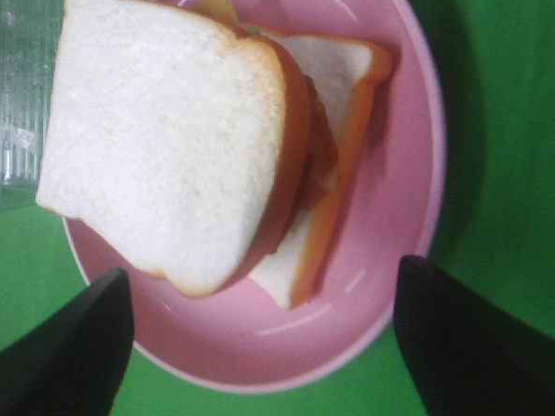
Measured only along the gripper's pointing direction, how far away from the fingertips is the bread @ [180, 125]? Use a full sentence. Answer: The gripper's remaining advance to be level with the bread @ [180, 125] is 69mm.
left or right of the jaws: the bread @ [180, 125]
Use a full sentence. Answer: To bring the tool in line with the bread @ [180, 125], nudge it left.
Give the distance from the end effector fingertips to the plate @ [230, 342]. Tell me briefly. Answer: The distance from the fingertips to the plate is 108mm.
